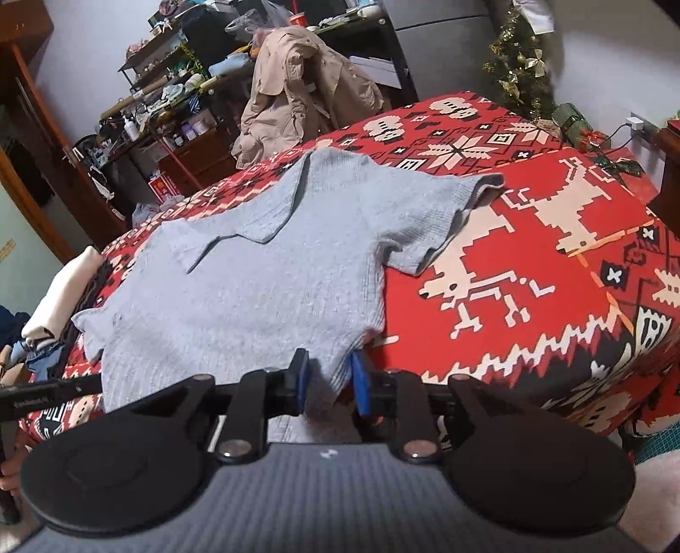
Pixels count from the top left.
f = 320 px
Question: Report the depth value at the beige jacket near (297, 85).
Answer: About 890 millimetres

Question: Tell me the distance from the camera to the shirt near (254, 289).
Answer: About 300 millimetres

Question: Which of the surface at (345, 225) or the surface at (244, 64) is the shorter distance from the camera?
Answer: The surface at (345, 225)

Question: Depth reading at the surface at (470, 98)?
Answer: About 463 millimetres

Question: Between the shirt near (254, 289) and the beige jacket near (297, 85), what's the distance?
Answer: About 873 millimetres

